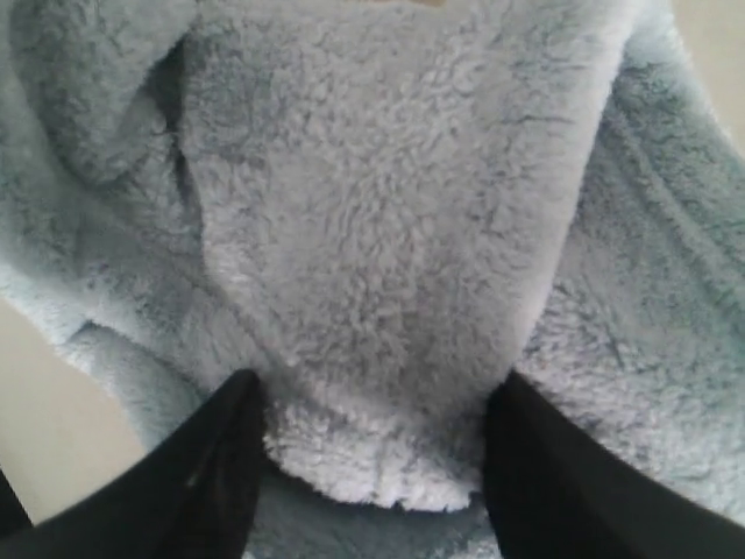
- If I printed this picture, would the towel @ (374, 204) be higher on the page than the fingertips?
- Yes.
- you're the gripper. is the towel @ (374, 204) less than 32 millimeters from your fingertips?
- No.
